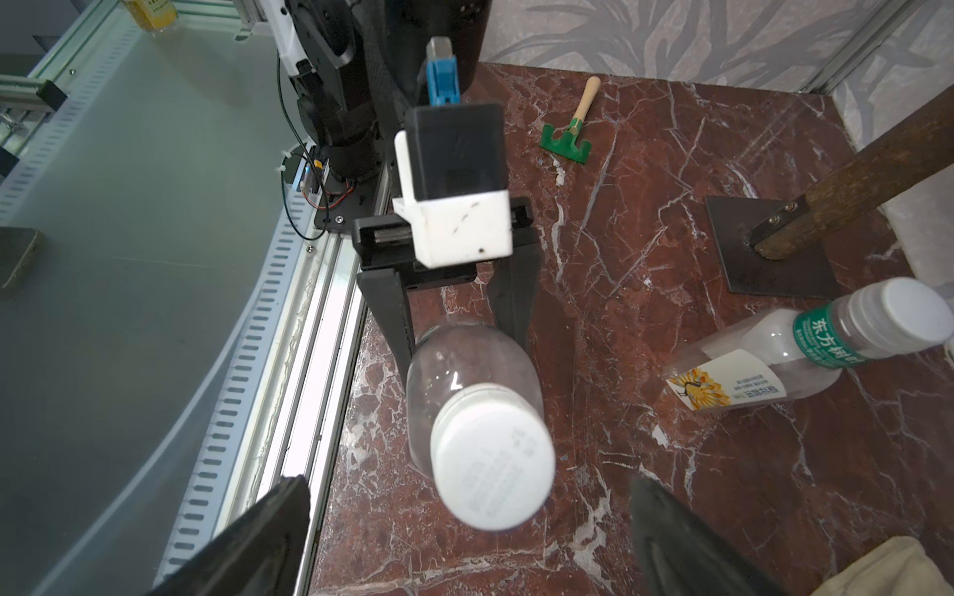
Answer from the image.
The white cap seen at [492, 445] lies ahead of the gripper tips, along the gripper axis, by 0.5 inches.
